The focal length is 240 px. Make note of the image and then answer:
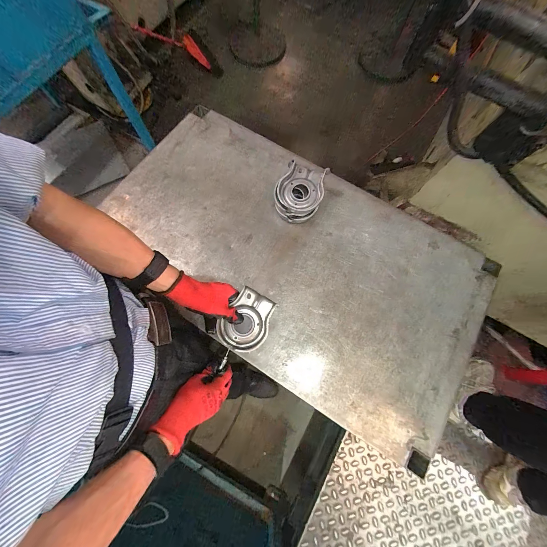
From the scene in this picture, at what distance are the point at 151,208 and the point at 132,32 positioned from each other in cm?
165.9

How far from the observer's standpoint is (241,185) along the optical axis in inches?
24.15

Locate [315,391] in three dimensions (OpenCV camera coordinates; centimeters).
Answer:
(8.5, 23.6, 47.1)

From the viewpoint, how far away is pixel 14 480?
22.5cm

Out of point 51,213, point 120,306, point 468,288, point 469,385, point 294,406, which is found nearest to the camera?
point 51,213

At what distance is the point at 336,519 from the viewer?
2.539 feet

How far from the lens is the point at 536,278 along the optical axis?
24.04 inches

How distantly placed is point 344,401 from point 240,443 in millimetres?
929

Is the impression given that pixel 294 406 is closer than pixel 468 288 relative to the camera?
No

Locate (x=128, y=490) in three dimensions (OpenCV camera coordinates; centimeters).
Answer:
(-18.4, 27.6, 29.9)

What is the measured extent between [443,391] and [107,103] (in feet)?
6.813

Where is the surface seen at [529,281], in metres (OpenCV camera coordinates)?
(0.687, 0.023, 0.634)

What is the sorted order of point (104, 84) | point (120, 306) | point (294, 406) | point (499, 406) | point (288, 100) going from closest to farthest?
point (120, 306) < point (499, 406) < point (294, 406) < point (104, 84) < point (288, 100)

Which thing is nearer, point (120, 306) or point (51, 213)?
point (51, 213)

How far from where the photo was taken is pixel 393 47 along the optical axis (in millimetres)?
331

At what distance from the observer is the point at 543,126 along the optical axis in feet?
1.074

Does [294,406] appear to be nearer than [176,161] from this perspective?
No

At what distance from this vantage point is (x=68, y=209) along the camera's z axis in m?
0.280

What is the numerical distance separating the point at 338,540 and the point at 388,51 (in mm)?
1247

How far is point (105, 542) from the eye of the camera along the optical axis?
264mm

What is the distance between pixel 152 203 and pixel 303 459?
46.93 inches

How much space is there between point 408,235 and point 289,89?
5.385ft

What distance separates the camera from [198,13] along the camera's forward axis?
5.526 ft
